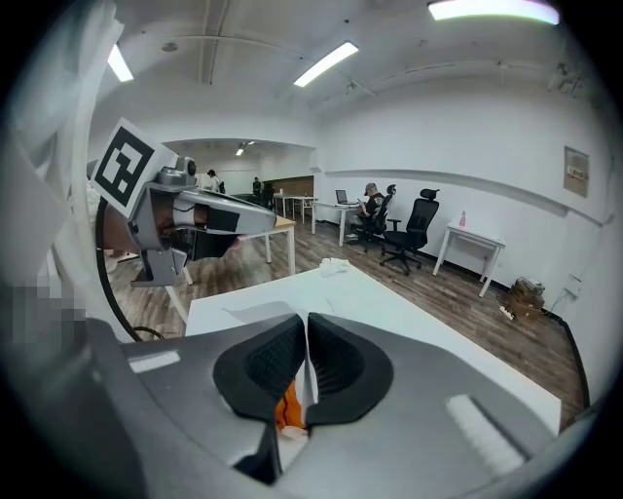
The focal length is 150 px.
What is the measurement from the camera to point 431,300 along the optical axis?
1.238 meters

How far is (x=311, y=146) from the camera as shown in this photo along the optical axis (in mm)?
3195

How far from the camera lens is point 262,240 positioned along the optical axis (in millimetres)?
2827

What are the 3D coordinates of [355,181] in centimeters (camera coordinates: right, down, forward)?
(96.5, -131.7, 294.1)

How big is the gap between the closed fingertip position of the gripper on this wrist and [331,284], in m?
0.381

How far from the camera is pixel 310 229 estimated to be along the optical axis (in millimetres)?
3544

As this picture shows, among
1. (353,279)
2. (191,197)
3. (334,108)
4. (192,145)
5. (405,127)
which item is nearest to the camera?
(191,197)

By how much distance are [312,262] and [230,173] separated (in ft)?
16.093

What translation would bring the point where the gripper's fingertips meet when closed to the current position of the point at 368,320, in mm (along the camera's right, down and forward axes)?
(152, 141, 225)

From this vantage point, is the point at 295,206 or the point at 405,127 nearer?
the point at 405,127

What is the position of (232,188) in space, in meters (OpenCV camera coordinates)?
(-2.960, -2.058, 4.968)

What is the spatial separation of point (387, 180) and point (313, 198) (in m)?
2.055

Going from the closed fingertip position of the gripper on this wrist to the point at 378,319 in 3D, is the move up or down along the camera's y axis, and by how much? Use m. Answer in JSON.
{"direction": "down", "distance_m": 0.140}

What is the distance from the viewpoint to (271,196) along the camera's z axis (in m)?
4.157

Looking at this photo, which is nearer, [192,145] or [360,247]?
[360,247]

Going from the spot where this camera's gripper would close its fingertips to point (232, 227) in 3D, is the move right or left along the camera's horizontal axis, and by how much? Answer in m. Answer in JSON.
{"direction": "left", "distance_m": 0.071}

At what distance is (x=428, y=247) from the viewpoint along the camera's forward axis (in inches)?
79.81

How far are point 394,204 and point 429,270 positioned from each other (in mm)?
1276

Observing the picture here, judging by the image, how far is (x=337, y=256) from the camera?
222.2cm

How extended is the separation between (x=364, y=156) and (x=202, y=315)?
321.0 cm

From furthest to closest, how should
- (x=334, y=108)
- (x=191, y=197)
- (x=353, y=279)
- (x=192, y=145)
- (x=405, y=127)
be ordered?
(x=192, y=145) > (x=334, y=108) > (x=405, y=127) > (x=353, y=279) > (x=191, y=197)

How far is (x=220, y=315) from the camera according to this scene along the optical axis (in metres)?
0.340

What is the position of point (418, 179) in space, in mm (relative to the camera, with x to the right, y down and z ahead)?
(1702, -1006, 1920)

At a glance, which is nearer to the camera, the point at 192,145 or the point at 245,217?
the point at 245,217

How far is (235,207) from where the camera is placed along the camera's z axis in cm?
12.9

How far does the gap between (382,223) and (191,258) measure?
2.524 meters

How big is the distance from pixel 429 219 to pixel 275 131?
323.5 cm
